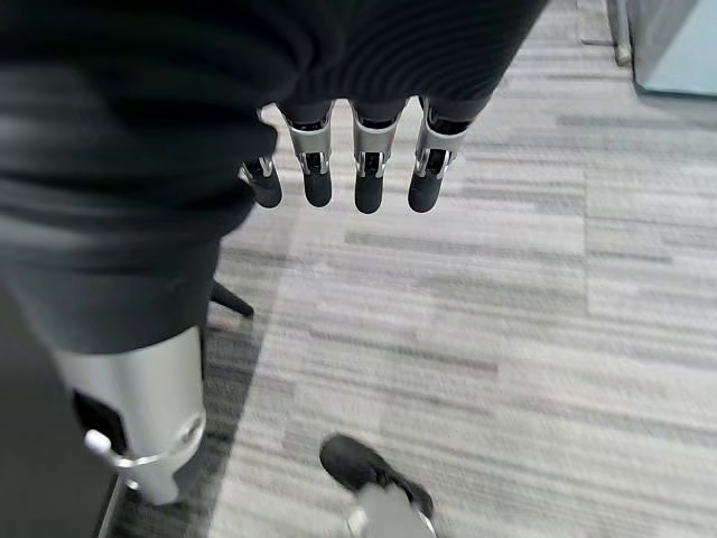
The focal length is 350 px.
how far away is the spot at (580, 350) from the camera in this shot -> 56.0 cm
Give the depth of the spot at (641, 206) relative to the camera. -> 62.3 cm
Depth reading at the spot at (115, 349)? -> 6.3 cm
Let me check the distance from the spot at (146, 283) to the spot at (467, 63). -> 8.2 cm
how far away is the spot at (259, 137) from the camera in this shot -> 6.8 cm
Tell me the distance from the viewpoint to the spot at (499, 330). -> 59.5 cm
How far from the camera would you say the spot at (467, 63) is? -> 8.0 cm
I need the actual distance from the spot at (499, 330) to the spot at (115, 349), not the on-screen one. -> 61.7 cm
